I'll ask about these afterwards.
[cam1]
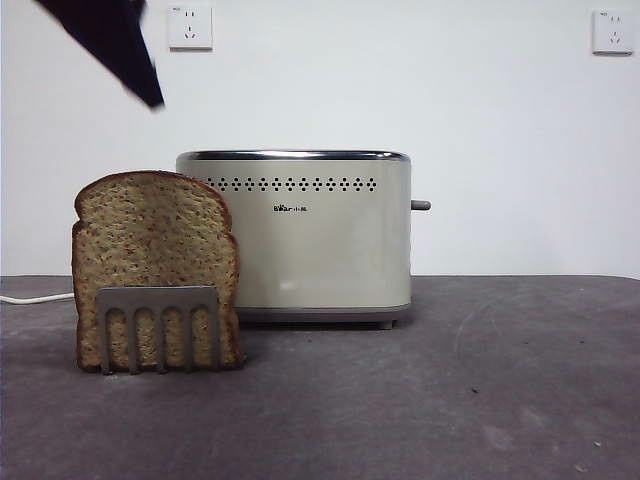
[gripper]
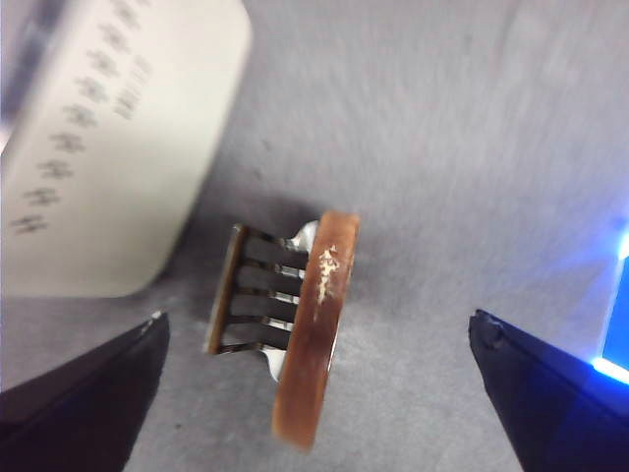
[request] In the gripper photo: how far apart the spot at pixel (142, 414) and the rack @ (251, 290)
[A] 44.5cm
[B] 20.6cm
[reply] [B] 20.6cm
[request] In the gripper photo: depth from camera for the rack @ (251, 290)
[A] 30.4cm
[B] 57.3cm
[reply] [A] 30.4cm
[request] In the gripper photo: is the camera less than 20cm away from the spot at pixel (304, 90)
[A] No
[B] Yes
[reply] [A] No
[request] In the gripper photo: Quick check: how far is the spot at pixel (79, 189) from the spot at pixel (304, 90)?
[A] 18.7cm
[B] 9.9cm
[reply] [A] 18.7cm
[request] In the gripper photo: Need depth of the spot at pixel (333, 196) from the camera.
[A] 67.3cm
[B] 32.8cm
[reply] [B] 32.8cm
